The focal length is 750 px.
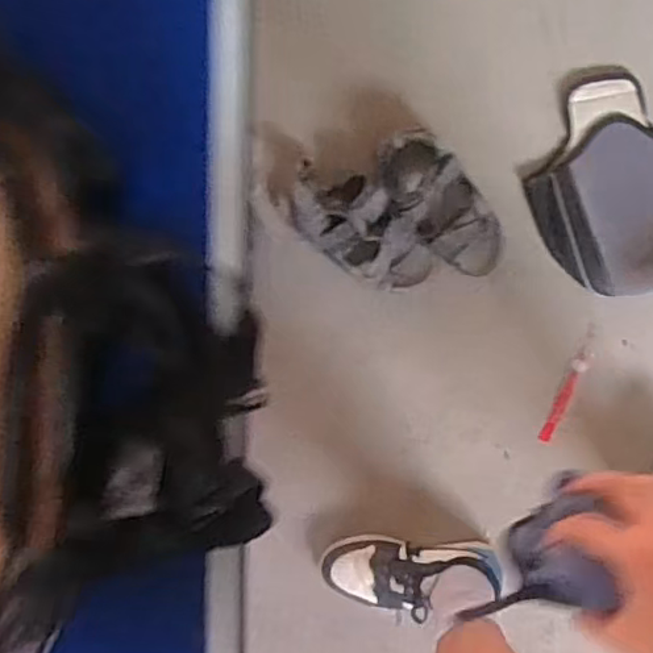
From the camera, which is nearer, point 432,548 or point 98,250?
point 98,250

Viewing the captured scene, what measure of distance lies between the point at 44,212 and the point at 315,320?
70.9 centimetres

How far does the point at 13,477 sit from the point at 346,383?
73.3 centimetres

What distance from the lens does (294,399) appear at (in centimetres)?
114.6

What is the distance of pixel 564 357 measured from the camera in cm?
114.6

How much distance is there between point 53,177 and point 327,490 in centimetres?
79.3

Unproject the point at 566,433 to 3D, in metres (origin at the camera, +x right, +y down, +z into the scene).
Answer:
(0.384, 0.170, 1.154)

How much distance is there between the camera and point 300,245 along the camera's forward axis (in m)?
1.119

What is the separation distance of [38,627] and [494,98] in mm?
1001

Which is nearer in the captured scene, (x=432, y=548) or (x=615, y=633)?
(x=615, y=633)

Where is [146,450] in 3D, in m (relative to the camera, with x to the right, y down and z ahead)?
(-0.104, 0.074, 0.463)

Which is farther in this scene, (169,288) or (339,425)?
(339,425)

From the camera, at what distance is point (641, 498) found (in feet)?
1.614

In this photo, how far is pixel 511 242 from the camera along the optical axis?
1.137 metres

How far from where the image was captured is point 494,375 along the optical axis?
3.803 feet

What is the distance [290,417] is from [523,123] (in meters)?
0.594

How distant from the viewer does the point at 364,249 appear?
1118 mm

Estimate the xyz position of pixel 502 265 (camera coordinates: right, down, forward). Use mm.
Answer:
(277, -96, 1144)

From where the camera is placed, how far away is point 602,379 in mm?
1144

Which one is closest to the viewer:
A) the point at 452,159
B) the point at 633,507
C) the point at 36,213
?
the point at 36,213

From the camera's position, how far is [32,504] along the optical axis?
45.2 centimetres

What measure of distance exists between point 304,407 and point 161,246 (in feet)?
2.288

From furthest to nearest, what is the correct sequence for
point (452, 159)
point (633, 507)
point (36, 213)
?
point (452, 159), point (633, 507), point (36, 213)
